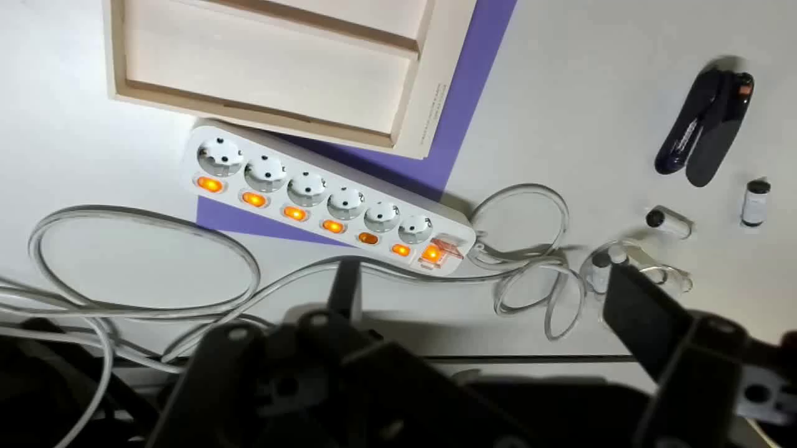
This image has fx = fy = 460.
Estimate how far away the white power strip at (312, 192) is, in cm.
48.9
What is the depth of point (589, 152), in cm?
54.1
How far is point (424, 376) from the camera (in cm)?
8.8
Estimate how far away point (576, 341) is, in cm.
74.4
